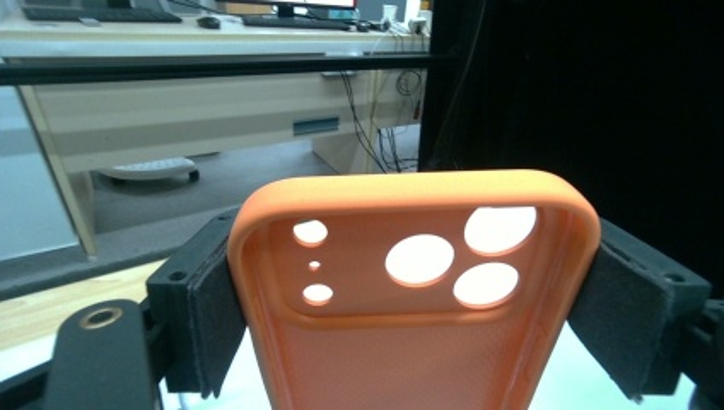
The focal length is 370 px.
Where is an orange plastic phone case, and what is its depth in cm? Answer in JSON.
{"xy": [335, 262], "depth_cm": 8.4}
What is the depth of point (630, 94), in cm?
111.4
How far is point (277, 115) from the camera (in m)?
1.480
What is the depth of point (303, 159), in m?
2.198
